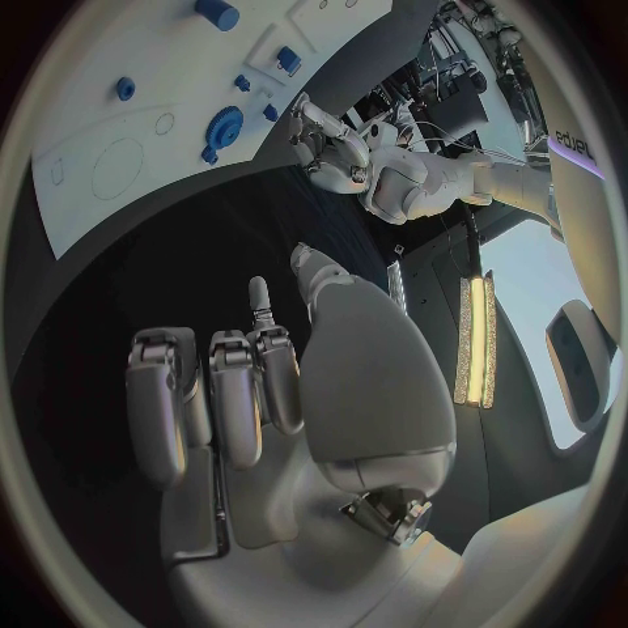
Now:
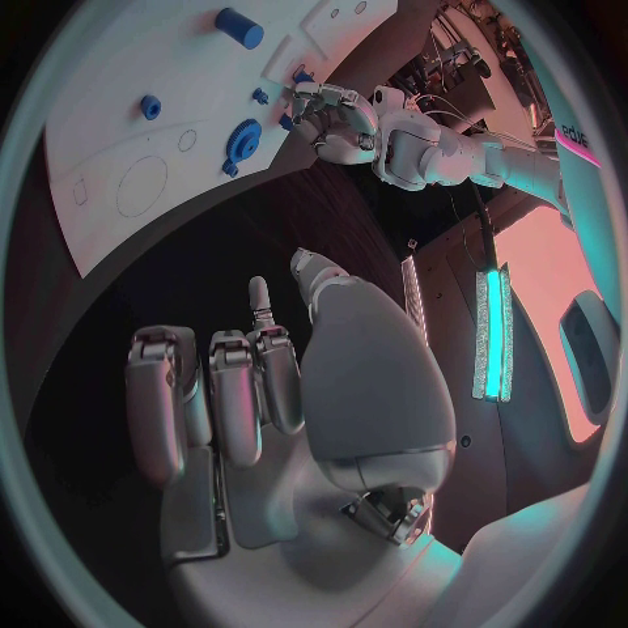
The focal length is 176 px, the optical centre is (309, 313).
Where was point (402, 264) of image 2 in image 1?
[388, 269]
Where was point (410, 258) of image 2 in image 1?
[396, 263]
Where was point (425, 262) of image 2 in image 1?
[411, 268]
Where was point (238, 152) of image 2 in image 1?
[218, 139]
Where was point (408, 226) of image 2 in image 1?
[395, 232]
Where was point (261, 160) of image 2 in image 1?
[243, 150]
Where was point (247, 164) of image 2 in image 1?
[228, 152]
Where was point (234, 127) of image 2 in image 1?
[214, 113]
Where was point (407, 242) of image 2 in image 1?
[394, 247]
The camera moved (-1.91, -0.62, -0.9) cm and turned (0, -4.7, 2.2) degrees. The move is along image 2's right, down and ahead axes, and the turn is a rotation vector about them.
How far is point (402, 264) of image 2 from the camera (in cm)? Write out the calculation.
Same point in image 1: (388, 269)
Lens distortion: too large to triangulate
Depth ≈ 256.3 cm
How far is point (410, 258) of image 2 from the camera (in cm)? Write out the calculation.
Same point in image 1: (396, 263)
Lens distortion: too large to triangulate
Depth ≈ 249.3 cm
